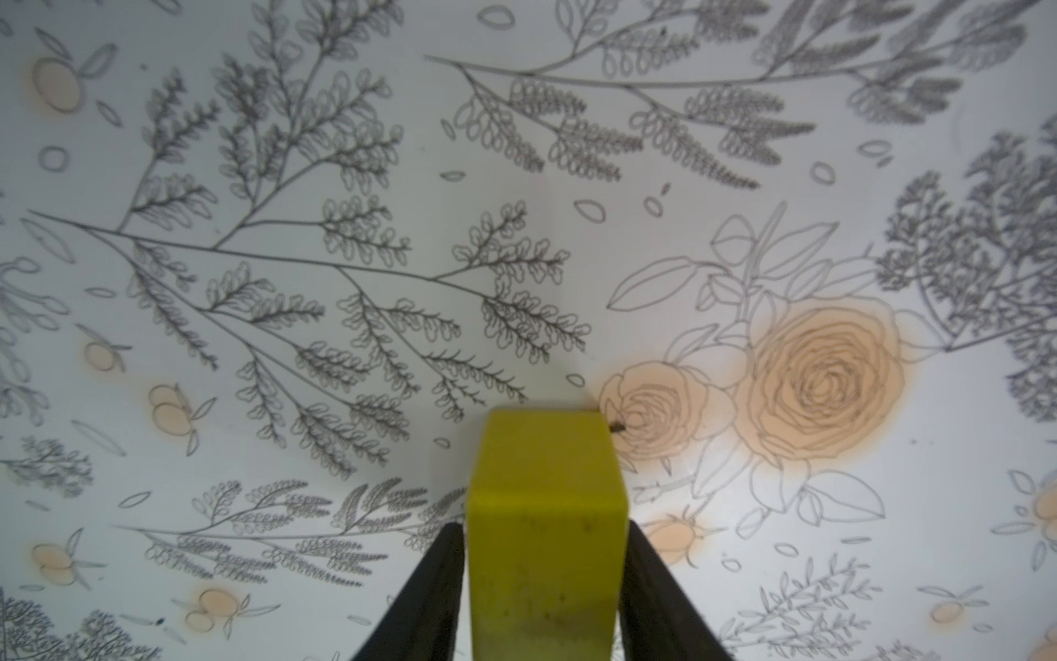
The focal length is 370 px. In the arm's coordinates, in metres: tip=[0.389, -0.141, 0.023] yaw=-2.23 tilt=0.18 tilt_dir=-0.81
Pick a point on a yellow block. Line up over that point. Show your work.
Yellow block: at (545, 501)
Where the gripper would land: (534, 537)
Gap right in the image ≈ 0.002 m
Gap up in the image ≈ 0.029 m
Image right, in the arm's axes = (cos(yaw), sin(yaw)) = (cos(-2.23), sin(-2.23)) = (-0.612, -0.790)
Image up, in the arm's axes = (-sin(yaw), cos(yaw)) = (0.790, -0.612)
Move = gap right × image right + gap up × image up = 0.002 × (-0.612, -0.790) + 0.029 × (0.790, -0.612) = (0.022, -0.019) m
New position = tip + move = (0.389, -0.141) + (0.022, -0.019) = (0.411, -0.160) m
Distance to move = √(0.022² + (-0.019)²) = 0.029 m
Lined up before moving (within 0.02 m)? 0.029 ≥ 0.02, so no
